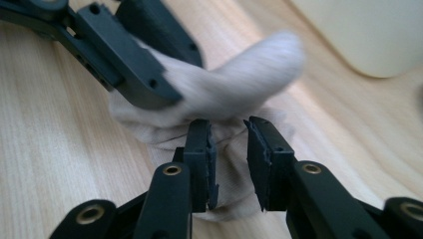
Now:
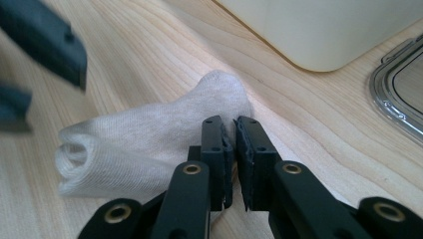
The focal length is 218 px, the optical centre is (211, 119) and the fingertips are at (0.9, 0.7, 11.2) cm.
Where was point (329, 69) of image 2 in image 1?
[385, 75]
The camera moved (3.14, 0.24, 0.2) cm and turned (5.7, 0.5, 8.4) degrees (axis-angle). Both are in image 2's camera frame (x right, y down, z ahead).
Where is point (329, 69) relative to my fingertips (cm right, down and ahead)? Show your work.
In image 1: (385, 75)
Lens distortion: small
Corrected for the turn = (385, 75) rotated by (-5.7, -0.5, -8.4) degrees = (372, 73)
Shift in x = 372 - 329 = 43 px
Pixels from centre = 372 - 211 = 161 px
Depth = (focal length * move right - pixels from centre * move ahead) / shift = (218 * 3.14 - 161 * 0.2) / 43 = (684.52 - 32.2) / 43 = 652.32 / 43 = 15.2 cm
Right of the camera ≈ 8.4 cm
Down from the camera ≈ -3.5 cm
Offset = (right, down, depth) - fingertips = (8.4, -3.5, 15.2) - (0.9, 0.7, 11.2) = (7.5, -4.2, 4.0) cm
Is that point where the fingertips would close? no
